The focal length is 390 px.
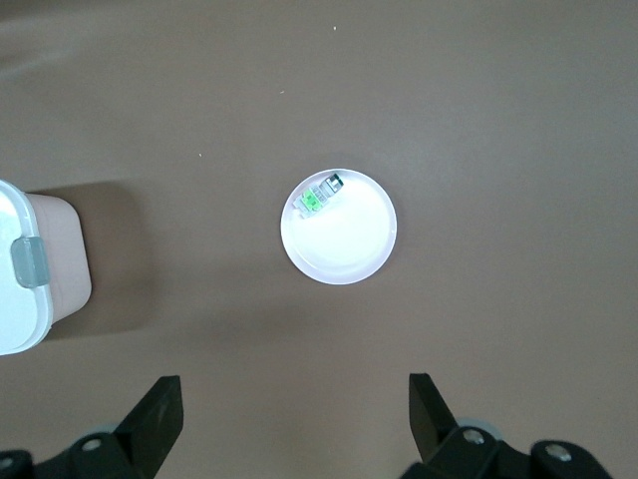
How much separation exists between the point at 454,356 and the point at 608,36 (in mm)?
557

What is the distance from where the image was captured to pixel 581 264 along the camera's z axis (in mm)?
623

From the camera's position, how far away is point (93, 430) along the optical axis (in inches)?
26.95

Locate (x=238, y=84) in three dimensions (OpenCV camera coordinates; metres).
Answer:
(-0.133, -0.252, 0.618)

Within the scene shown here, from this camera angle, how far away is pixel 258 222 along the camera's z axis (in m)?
0.638

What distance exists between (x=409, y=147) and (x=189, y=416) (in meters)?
0.594

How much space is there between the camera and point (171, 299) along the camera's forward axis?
2.151 feet

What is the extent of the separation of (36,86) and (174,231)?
32.9 centimetres

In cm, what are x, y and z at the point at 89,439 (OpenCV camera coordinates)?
(-6.3, 5.4, 10.4)

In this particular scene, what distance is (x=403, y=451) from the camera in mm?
665

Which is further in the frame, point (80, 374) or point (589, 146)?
point (80, 374)

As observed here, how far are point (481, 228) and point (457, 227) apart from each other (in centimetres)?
4.0

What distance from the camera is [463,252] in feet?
2.064

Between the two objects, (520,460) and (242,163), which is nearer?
(520,460)

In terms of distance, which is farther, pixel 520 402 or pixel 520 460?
pixel 520 402

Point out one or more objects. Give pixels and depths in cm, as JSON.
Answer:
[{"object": "pink plate", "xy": [348, 254], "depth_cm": 63.4}]

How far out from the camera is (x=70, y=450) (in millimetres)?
102

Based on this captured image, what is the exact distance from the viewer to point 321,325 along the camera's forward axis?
65.0 cm
